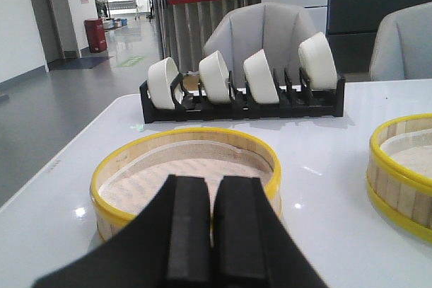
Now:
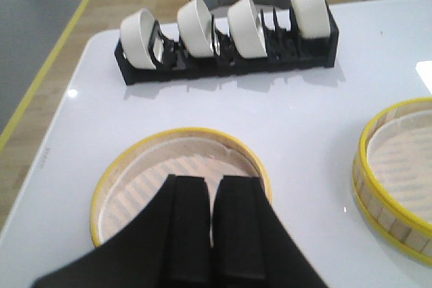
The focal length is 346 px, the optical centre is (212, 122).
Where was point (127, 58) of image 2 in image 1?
[150, 97]
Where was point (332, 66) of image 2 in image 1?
[341, 115]
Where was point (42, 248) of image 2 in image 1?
[30, 229]
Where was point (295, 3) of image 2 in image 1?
[305, 54]
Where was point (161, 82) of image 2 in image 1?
[178, 122]
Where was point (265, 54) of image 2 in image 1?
[277, 101]
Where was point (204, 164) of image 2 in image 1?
[213, 164]
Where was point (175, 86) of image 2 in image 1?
[191, 125]
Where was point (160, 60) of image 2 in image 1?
[180, 102]
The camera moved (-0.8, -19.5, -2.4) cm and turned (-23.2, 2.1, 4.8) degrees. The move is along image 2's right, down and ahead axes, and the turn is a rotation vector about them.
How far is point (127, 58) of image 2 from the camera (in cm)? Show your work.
Match in image 1: (150, 97)
Lens distortion: small
With the camera's turn undone = (150, 97) rotated by (23.2, -2.1, -4.8) degrees = (120, -51)
Parallax in y = -51 - 58 = -109 px
Pixels from centre = -51 - 122 = -173 px
Depth = (focal length × move down - pixels from centre × move ahead) / parallax = (346 × (-19.5) - (-173) × (-2.4)) / (-109) = (-6747 - 415.2) / (-109) = -7162.2 / (-109) = 65.7 cm
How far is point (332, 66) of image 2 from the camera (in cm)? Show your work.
Match in image 1: (341, 115)
Lens distortion: small
With the camera's turn undone = (341, 115) rotated by (23.2, -2.1, -4.8) degrees = (332, -45)
Parallax in y = -45 - 66 = -111 px
Pixels from centre = -45 - 122 = -167 px
Depth = (focal length × move down - pixels from centre × move ahead) / parallax = (346 × (-19.5) - (-167) × (-2.4)) / (-111) = (-6747 - 400.8) / (-111) = -7147.8 / (-111) = 64.4 cm
